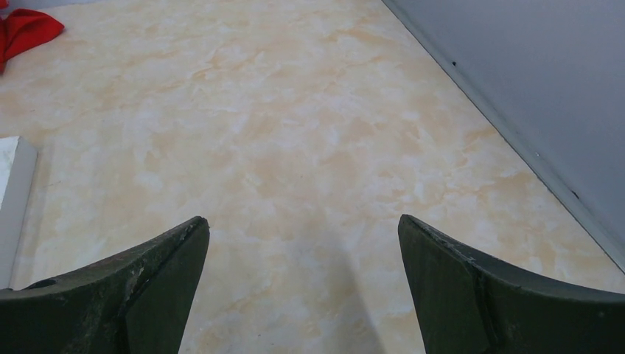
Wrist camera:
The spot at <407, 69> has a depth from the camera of 33.2 centimetres.
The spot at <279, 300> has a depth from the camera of 20.1 centimetres.
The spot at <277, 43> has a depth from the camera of 35.1 centimetres.
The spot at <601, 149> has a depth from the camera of 26.2 centimetres.
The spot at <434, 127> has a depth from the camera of 28.7 centimetres.
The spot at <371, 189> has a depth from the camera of 24.9 centimetres.
